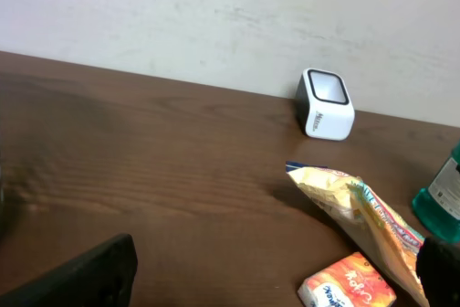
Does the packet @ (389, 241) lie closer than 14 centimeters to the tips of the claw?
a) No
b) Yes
a
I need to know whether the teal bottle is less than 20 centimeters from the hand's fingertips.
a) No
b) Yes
a
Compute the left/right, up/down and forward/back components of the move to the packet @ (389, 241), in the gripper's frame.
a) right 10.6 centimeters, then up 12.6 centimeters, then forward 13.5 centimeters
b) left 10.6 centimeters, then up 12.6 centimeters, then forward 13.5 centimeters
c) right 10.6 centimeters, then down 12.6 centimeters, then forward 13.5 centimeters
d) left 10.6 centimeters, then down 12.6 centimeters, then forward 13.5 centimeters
c
